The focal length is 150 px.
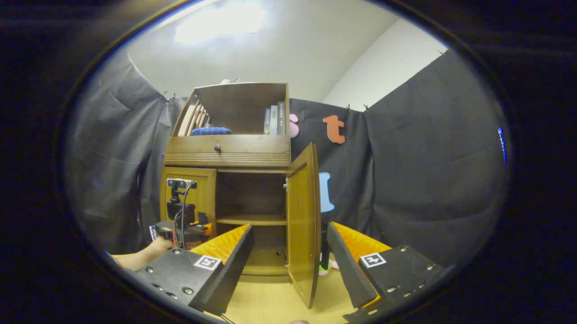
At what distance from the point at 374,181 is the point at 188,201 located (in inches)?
48.53

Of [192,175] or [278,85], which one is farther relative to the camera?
[278,85]

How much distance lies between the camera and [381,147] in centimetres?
101.1

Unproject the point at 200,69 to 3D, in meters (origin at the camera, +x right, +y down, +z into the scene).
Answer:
(-1.401, -1.729, 1.454)

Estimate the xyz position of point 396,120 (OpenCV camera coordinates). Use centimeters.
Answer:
(86.3, -41.0, 87.4)

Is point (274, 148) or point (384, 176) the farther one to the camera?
point (384, 176)

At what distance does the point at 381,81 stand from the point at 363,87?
35.1 cm

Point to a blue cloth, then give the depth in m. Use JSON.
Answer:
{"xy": [211, 132], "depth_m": 0.577}

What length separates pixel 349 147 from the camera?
111.1cm

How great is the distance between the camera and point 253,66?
1.72 metres

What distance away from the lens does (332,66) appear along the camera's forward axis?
1.82m

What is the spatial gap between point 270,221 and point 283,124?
520 mm

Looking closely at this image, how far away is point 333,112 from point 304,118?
310 mm

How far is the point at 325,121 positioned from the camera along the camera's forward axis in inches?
45.17

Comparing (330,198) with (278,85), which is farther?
(330,198)

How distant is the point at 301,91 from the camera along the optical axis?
8.012 feet

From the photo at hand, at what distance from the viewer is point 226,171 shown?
1.721ft

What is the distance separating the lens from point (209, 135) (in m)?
0.55
